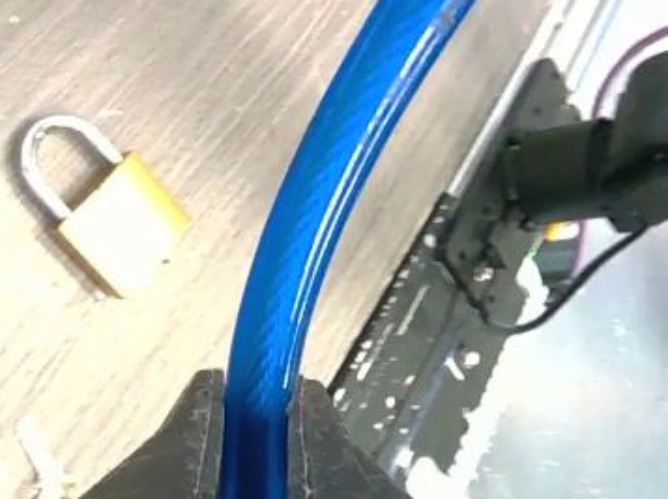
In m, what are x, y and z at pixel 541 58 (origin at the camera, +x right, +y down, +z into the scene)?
(0.147, -0.136, 0.553)

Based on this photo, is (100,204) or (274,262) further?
(100,204)

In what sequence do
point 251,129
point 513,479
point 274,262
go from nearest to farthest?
point 274,262 → point 251,129 → point 513,479

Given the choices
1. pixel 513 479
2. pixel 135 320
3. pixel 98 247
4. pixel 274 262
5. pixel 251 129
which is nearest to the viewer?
pixel 274 262

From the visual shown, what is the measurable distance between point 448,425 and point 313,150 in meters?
0.371

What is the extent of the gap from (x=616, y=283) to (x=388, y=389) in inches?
11.57

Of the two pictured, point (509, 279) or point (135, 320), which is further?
point (509, 279)

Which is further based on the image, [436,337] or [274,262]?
[436,337]

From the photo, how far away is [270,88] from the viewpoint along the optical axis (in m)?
0.373

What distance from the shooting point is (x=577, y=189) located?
0.467m

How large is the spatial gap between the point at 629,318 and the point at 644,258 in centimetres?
6.1

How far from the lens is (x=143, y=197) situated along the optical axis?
295 mm

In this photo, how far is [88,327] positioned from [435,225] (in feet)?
0.780

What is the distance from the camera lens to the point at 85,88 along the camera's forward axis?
0.980 feet

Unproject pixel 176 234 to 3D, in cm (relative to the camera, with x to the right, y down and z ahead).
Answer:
(-6.6, -0.6, 30.5)

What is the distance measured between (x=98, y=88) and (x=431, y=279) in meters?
0.232

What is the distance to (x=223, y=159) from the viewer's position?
347 millimetres

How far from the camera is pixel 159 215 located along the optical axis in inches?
11.79

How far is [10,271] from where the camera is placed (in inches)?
10.59

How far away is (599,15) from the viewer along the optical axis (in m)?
0.638

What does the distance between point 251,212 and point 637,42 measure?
1.562 feet

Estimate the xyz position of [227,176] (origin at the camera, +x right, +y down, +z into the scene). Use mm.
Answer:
(-51, -34, 348)

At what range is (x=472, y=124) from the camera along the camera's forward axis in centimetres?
49.7
